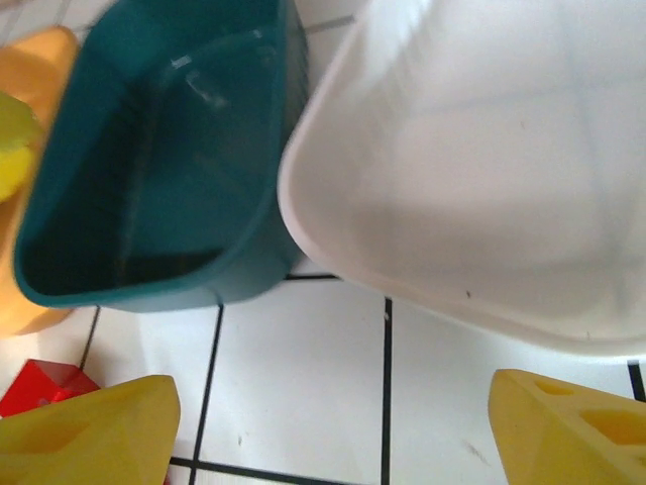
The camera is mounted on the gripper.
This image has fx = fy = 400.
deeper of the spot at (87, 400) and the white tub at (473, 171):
the white tub at (473, 171)
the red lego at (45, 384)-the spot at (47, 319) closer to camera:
the red lego at (45, 384)
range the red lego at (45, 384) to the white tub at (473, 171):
262 millimetres
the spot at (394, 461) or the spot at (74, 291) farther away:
the spot at (74, 291)
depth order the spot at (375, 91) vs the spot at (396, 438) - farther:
the spot at (375, 91)
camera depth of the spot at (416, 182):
220 millimetres
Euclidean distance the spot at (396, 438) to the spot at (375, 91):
188 millimetres
